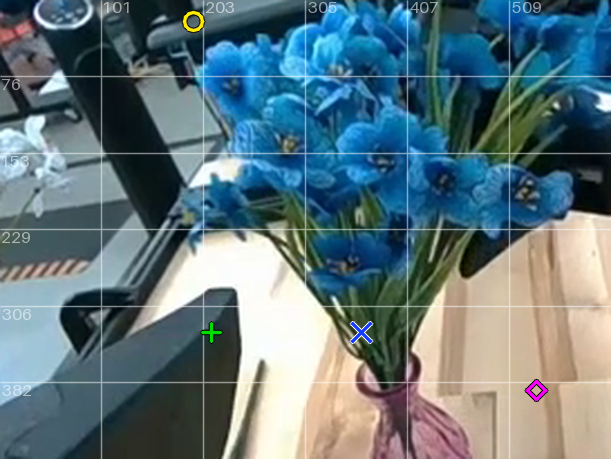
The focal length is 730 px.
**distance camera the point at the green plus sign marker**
9.4 cm

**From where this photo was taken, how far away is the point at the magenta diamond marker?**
49.5 cm

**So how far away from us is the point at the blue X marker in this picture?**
34.5 cm

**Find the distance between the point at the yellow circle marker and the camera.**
111.4 cm

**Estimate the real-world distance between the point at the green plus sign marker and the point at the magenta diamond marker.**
44.7 cm

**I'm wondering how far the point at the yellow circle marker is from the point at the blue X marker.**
87.4 cm

